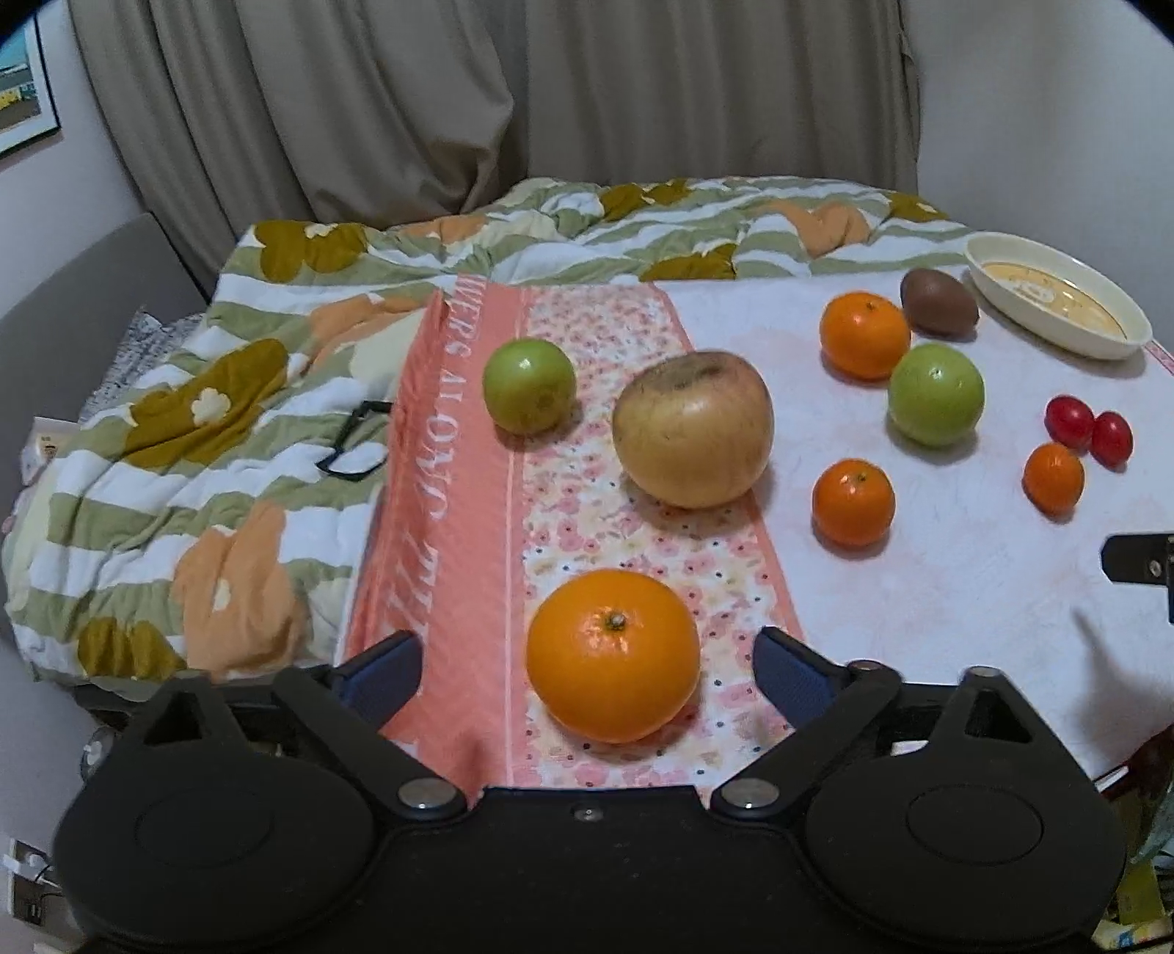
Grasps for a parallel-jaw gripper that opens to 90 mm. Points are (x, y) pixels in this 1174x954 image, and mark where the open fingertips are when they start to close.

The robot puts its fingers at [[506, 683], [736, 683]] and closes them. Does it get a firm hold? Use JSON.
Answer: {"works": true}

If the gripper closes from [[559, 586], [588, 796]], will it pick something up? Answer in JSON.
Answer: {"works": true}

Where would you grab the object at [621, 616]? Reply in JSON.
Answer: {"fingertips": [[510, 698], [726, 642]]}

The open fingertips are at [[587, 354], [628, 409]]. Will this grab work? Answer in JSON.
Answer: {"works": false, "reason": "misses"}

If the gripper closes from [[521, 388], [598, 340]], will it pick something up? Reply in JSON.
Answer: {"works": false, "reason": "finger_hits_object"}

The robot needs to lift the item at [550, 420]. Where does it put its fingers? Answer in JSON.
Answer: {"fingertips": [[483, 409], [586, 394]]}

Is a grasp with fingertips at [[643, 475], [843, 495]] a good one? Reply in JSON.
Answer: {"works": false, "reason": "finger_hits_object"}

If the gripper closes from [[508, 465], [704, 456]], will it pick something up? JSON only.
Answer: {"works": false, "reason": "finger_hits_object"}

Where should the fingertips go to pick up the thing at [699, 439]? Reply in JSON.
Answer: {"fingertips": [[593, 441], [793, 437]]}

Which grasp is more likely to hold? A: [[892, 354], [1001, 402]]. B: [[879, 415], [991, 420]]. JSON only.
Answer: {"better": "B", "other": "misses"}

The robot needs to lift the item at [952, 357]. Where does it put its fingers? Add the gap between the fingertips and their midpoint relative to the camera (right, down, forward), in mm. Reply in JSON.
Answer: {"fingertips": [[864, 401], [995, 415]], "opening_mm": 81, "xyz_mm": [184, -55, 247]}

